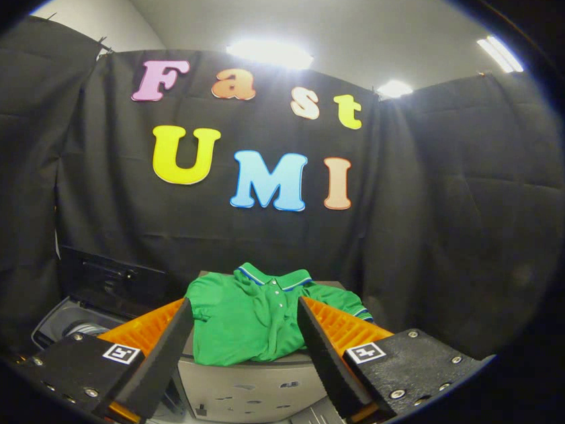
green polo shirt pixel: (245, 318)
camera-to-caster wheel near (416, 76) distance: no caster wheel in view
estimated depth of the surface at (371, 141): 1180 mm
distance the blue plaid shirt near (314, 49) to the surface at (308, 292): not visible
